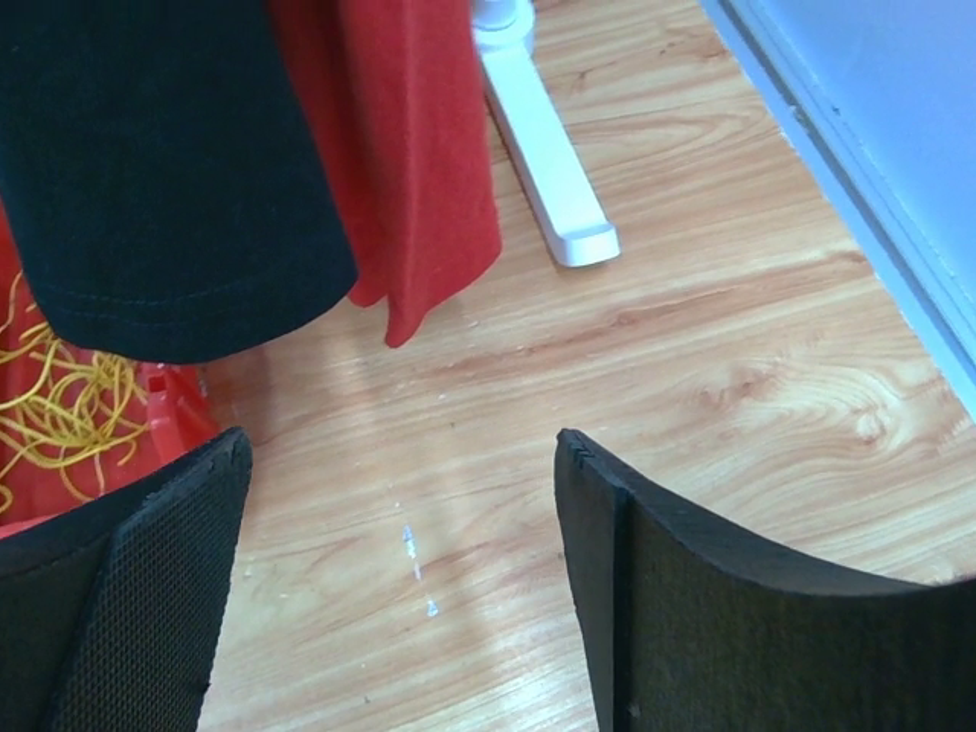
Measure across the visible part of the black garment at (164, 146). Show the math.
Physical size ≈ 6.3 cm
Opposite edges: (4, 205), (294, 100)
Size in the image = √((294 - 4)² + (205 - 100)²) = 308 px
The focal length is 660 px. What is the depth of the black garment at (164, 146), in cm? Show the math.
Depth = focal length × physical size / size in the image = 660 × 6.3 / 308 = 13.5 cm
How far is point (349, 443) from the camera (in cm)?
33.2
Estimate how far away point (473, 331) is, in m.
0.355
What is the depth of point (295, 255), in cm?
16.6
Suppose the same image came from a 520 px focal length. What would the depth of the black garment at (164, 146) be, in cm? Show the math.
Depth = focal length × physical size / size in the image = 520 × 6.3 / 308 = 10.6 cm
